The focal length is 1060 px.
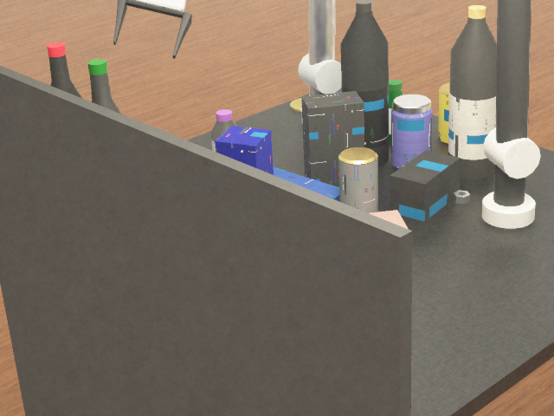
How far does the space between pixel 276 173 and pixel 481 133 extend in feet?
1.238

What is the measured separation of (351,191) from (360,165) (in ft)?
0.166

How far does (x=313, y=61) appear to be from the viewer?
7.091ft

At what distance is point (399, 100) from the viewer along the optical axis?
1.969 metres

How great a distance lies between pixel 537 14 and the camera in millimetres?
5574

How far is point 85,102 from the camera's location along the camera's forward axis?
1.556 meters

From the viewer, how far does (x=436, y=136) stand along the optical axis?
2144 mm

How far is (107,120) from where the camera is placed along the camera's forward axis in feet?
4.922

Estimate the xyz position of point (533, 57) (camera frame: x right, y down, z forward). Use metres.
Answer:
(1.200, -0.702, 4.955)

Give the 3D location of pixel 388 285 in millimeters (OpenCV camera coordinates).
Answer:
(123, 86, 1174)

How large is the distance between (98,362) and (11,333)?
0.318 m

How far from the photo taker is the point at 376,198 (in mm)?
1798

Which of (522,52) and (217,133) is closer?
(522,52)

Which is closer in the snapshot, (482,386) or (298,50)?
(482,386)

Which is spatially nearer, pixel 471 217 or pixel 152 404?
pixel 152 404

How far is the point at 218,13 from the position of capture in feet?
19.319

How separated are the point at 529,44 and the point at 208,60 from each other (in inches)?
142.03
